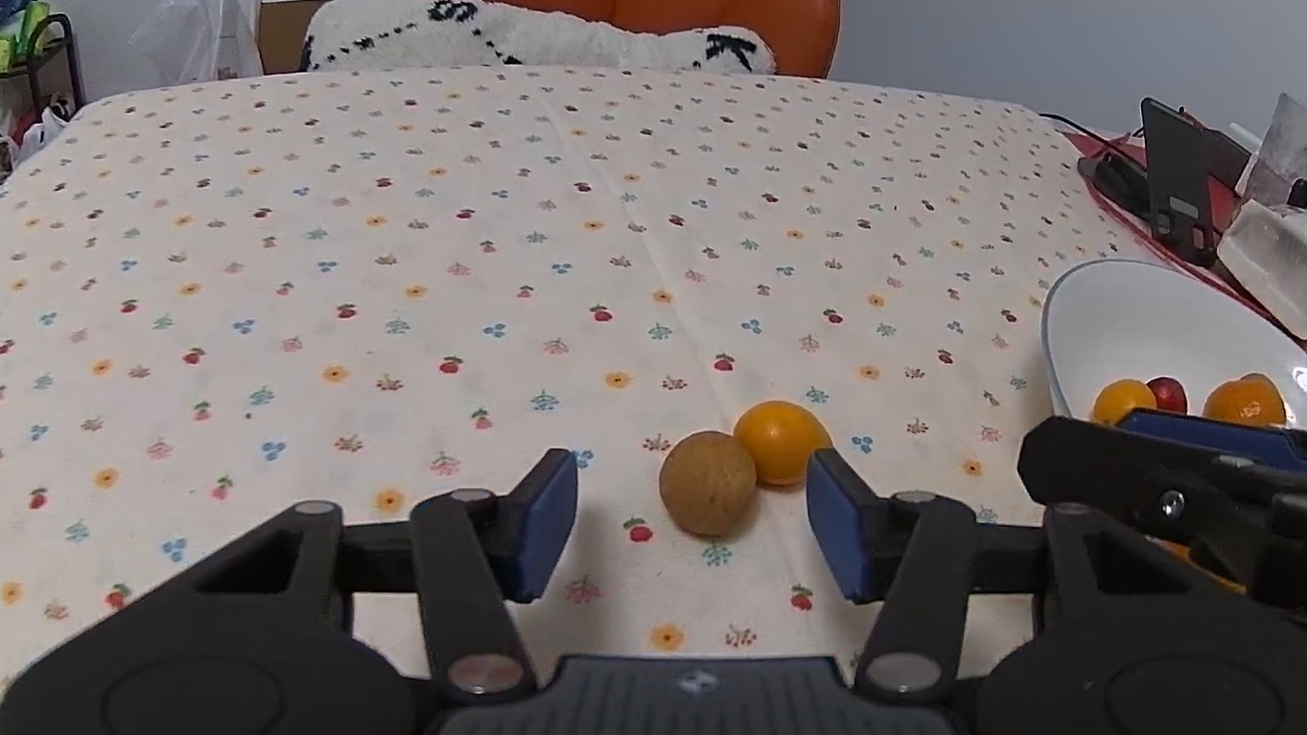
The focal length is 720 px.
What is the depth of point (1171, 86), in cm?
85.2
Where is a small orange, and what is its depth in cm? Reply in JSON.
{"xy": [780, 431], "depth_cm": 19.3}
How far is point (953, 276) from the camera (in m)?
0.31
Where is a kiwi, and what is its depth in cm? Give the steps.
Location: (711, 470)
Edge pixels: (683, 529), (730, 435)
Apparent span = sqrt((730 - 683)**2 + (529 - 435)**2) = 105 px
Physical span ~ 2.7 cm
Depth = focal length * physical span / apparent span = 720 * 2.7 / 105 = 18.5 cm
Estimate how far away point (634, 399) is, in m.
0.22
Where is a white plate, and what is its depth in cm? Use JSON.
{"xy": [1115, 318], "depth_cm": 26.4}
